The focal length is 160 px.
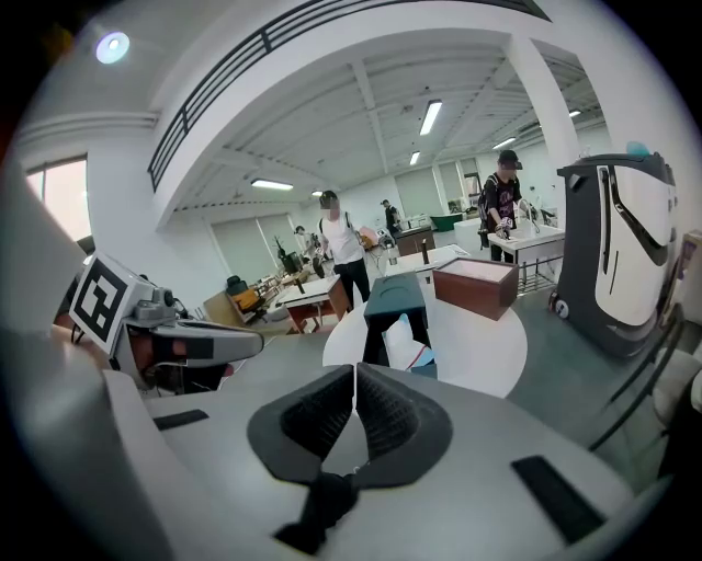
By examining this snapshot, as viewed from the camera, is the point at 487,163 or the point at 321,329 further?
the point at 487,163

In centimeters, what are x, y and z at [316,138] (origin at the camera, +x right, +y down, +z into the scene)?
(-68.0, -255.1, 234.7)

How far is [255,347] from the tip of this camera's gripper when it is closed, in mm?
94

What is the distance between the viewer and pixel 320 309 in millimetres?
1910

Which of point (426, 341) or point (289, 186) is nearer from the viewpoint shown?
point (426, 341)

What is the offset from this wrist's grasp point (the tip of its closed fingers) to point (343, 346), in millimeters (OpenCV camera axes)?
(-24, 120, 333)

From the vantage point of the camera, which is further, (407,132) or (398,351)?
(407,132)

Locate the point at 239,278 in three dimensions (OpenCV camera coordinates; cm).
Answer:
(-266.9, -11.2, 341.3)

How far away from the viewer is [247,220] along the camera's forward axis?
4.056m

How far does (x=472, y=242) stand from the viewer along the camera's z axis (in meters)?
3.276

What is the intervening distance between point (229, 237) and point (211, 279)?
1.225 meters

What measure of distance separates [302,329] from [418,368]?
195.4 centimetres

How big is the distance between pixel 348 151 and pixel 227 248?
3660 mm

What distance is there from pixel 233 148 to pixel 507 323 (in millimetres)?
3221

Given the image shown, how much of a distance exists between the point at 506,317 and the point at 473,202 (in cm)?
725.5

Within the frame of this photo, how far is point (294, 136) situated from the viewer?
206.4 cm

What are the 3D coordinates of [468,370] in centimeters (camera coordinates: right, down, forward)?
(21.2, 16.3, 25.5)

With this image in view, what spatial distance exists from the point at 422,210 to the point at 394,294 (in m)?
6.151

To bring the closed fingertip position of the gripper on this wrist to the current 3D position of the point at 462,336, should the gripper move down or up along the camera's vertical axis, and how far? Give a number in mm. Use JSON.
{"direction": "down", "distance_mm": 69}

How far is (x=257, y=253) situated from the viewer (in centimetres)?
429.8

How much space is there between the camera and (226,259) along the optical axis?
3.362 meters

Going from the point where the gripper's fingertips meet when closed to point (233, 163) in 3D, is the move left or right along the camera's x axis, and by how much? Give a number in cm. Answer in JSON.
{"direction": "left", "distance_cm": 179.3}

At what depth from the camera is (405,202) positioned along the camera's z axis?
5502mm

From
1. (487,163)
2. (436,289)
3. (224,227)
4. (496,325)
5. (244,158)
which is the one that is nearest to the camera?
(496,325)

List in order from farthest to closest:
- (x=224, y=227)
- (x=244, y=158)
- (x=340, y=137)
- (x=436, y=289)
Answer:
(x=224, y=227)
(x=340, y=137)
(x=244, y=158)
(x=436, y=289)

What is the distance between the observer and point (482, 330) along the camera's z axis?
1.064ft

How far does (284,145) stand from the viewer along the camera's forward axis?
2.198m
